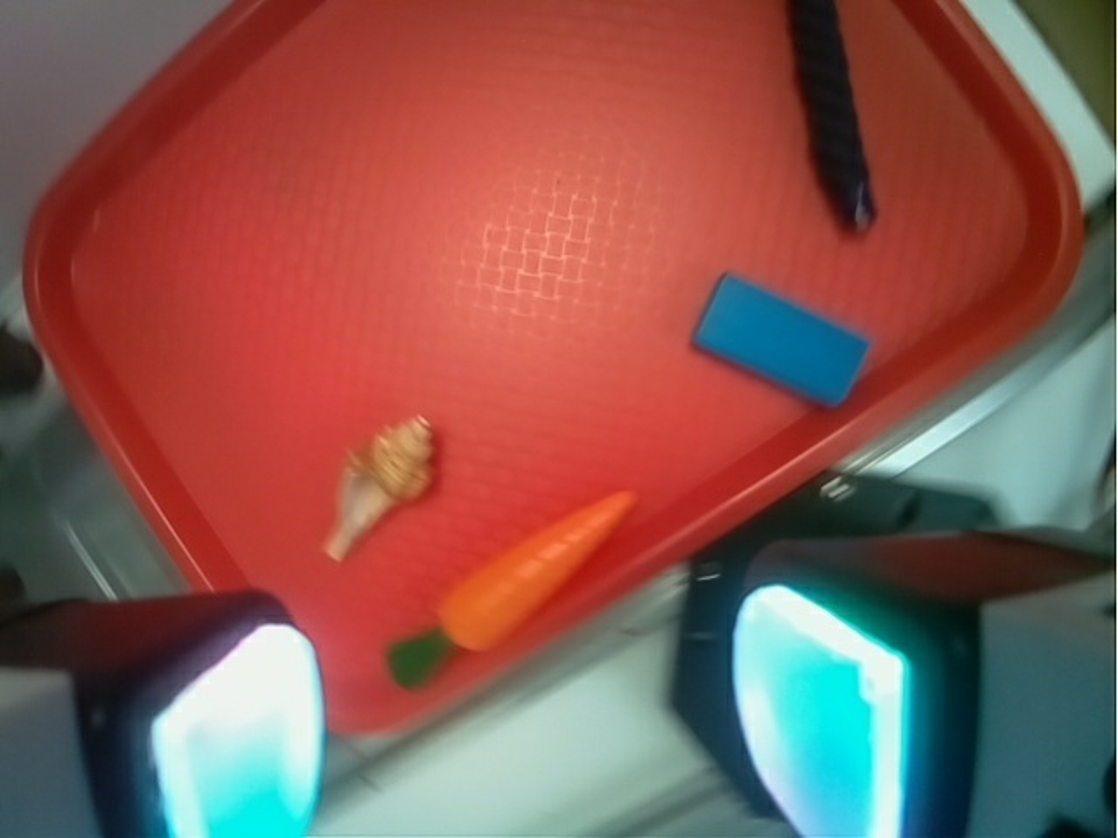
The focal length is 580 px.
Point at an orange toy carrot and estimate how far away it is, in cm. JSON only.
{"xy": [526, 578], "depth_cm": 22.6}
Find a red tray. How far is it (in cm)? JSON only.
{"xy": [526, 210], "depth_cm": 23.8}
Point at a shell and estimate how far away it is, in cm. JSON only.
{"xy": [383, 484], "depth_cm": 23.1}
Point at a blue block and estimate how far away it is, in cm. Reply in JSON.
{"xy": [781, 339], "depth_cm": 22.3}
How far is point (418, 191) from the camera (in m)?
0.24
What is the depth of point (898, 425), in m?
0.23
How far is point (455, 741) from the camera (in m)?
0.27
